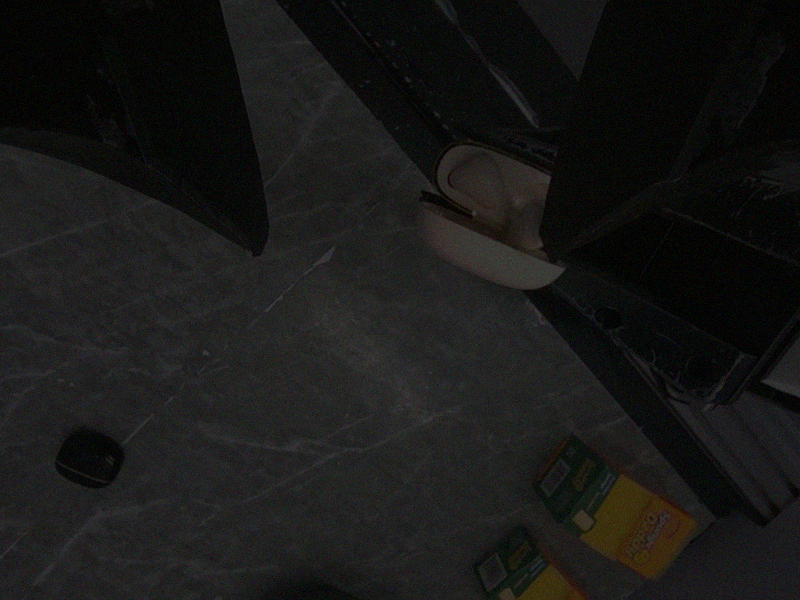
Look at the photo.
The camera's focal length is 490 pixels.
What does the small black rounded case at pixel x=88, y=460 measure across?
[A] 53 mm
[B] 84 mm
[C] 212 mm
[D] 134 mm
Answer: [A]
